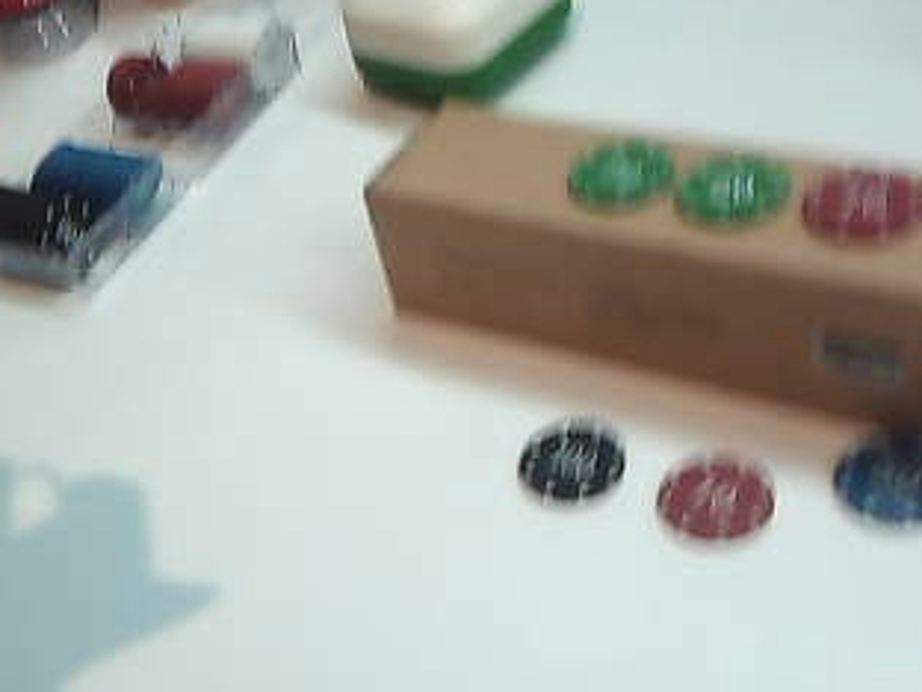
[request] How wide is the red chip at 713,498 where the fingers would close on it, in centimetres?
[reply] 3.8 centimetres
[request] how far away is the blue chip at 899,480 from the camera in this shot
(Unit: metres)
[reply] 0.446 metres
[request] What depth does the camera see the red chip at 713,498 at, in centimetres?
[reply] 46.1 centimetres
